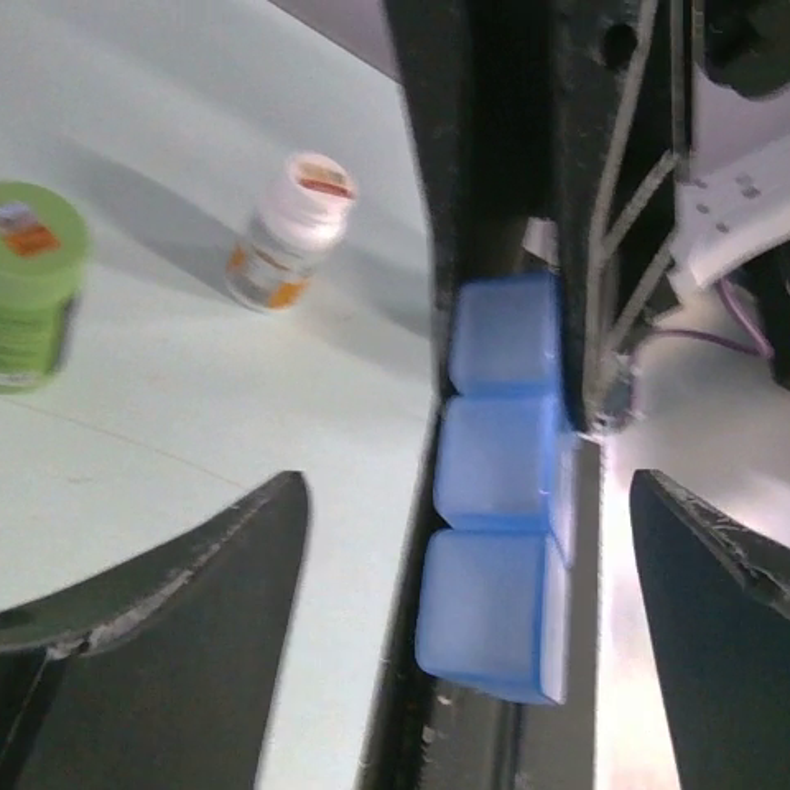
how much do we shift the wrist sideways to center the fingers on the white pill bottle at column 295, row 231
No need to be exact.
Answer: left by 10 centimetres
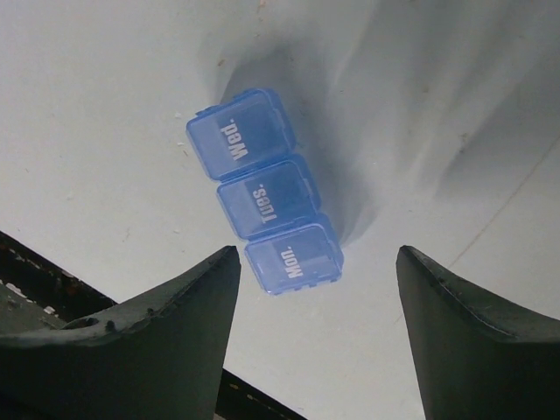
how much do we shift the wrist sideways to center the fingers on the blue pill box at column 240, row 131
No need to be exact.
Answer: left by 3 centimetres
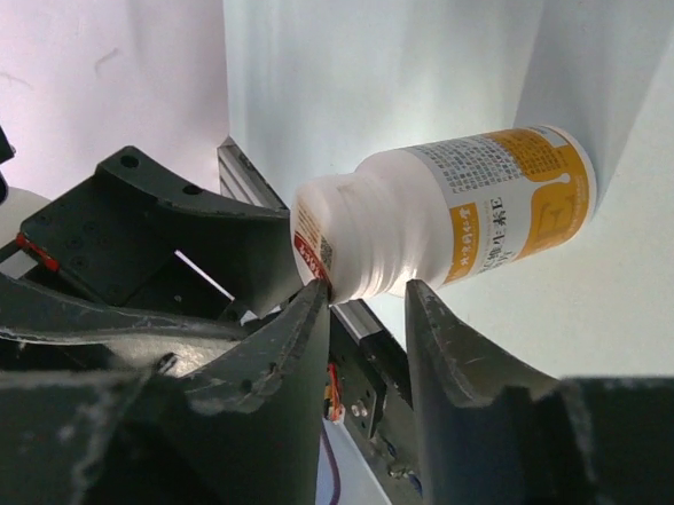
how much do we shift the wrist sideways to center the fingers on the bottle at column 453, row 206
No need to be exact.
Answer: right by 3 centimetres
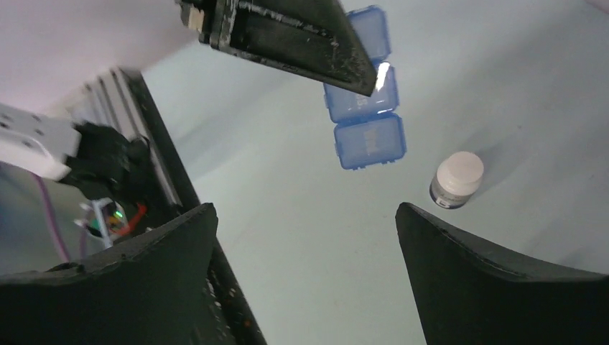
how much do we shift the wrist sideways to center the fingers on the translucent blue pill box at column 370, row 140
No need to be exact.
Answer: right by 4 centimetres
